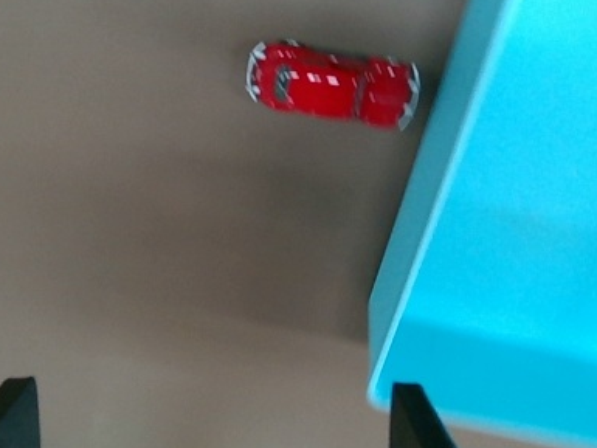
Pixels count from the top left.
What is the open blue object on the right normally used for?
Holding or storing things
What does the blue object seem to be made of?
Probably plastic
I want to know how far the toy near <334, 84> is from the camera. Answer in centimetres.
39.0 cm from the camera.
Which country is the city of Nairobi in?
Kenya
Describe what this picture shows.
A small red toy car sits on a plain brownish-grey surface beside an open bright blue box, with dark gripper tips at the bottom edge.
